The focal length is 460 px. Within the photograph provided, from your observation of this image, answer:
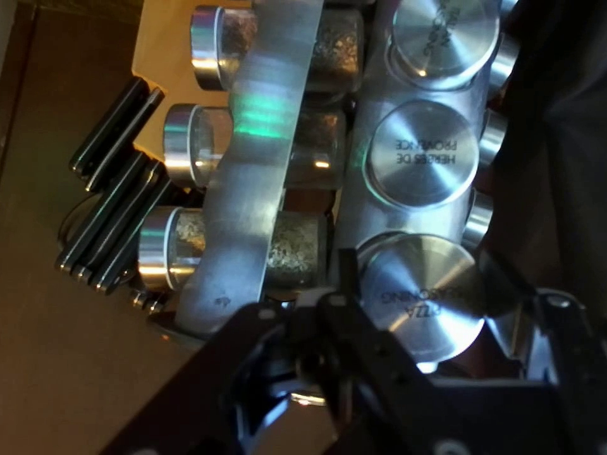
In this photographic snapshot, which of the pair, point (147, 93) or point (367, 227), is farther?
point (147, 93)

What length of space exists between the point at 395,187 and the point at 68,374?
1.430 ft

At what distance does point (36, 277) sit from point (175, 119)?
1.222 feet

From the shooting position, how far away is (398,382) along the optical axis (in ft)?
0.281

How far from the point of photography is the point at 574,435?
2.76 inches

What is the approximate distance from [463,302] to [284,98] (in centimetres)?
10.8

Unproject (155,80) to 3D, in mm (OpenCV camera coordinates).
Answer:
(-137, -137, 442)

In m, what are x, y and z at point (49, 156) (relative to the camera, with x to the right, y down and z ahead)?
(-0.276, -0.077, 0.526)

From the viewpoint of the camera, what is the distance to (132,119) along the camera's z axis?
436 millimetres

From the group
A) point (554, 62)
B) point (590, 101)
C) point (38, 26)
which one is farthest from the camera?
point (38, 26)

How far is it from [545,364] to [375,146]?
0.355 feet

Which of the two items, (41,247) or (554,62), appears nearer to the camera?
(554,62)

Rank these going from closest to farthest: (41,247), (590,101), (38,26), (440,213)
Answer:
(440,213) → (590,101) → (41,247) → (38,26)

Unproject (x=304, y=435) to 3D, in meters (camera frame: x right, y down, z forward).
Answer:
(0.001, 0.208, 0.463)

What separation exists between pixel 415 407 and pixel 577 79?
351mm

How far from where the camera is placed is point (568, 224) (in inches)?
12.64

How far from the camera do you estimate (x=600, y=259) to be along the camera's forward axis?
29.8 centimetres

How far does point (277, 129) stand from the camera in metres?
0.192

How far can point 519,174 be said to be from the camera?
36.8cm

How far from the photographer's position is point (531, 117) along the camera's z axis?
360 millimetres

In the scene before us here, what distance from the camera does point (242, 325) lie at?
0.113 m

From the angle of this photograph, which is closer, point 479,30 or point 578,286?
point 479,30

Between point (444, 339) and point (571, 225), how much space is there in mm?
224
